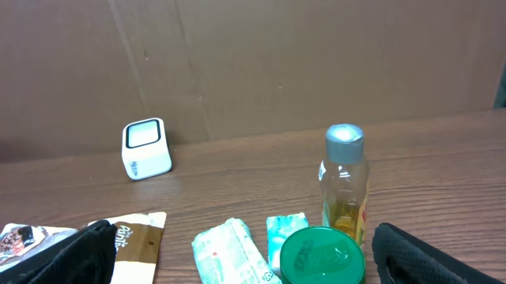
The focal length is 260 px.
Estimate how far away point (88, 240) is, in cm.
7.9
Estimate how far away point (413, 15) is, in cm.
50.0
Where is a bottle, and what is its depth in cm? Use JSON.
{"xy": [343, 174], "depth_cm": 21.7}
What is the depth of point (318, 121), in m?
0.615
